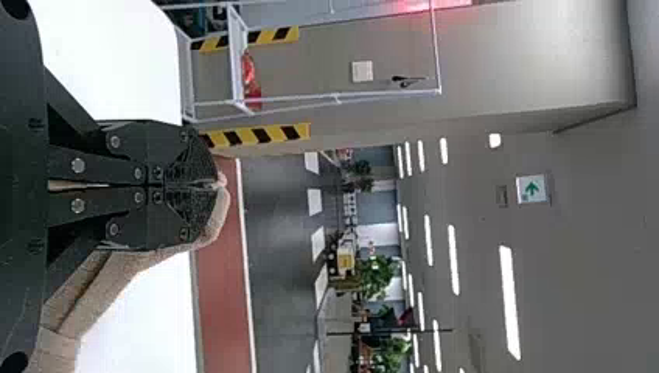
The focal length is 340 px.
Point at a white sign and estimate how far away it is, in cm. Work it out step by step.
Pixel: (532, 184)
Endpoints: (518, 190), (546, 188)
Apparent span = sqrt((546 - 518)**2 + (190 - 188)**2) = 28 px
Actual span ~ 22.6 cm
Depth = focal length * actual span / apparent span = 340 * 22.6 / 28 = 274.4 cm
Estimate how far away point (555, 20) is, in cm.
193.0
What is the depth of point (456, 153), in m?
5.636
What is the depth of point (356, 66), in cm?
205.1
